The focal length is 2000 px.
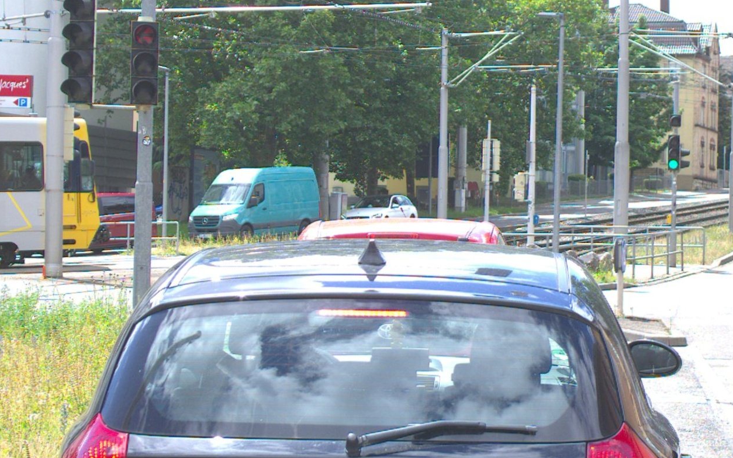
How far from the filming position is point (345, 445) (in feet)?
14.2

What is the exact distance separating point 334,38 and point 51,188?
94.7ft

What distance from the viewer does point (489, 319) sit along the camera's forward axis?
15.1 feet

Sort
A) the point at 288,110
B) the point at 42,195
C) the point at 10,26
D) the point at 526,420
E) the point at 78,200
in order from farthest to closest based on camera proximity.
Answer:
the point at 288,110
the point at 10,26
the point at 42,195
the point at 78,200
the point at 526,420

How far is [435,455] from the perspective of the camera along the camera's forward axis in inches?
173

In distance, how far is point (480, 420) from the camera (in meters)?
5.03

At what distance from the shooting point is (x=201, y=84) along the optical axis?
73515mm

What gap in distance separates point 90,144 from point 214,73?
36818 mm

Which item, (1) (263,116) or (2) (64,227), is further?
(1) (263,116)

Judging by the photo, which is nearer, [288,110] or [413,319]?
[413,319]

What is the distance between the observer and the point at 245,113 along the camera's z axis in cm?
7052

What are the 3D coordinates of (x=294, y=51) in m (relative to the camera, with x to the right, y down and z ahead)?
(-2.58, -6.32, 71.65)

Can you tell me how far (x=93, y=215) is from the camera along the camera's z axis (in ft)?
151

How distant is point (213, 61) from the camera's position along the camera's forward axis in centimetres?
7573

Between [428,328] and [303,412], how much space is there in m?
0.45

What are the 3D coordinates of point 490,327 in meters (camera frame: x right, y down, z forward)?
(0.28, 0.23, 4.61)

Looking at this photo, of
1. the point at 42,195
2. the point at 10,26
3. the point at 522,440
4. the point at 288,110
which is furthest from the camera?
the point at 288,110

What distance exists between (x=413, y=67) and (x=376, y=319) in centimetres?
7311

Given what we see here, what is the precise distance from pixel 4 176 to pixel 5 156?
43 cm

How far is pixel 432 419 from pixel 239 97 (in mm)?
67714

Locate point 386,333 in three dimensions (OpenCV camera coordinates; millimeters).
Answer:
(45, 239, 4608)

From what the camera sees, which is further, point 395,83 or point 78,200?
point 395,83

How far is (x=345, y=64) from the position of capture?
70469 mm
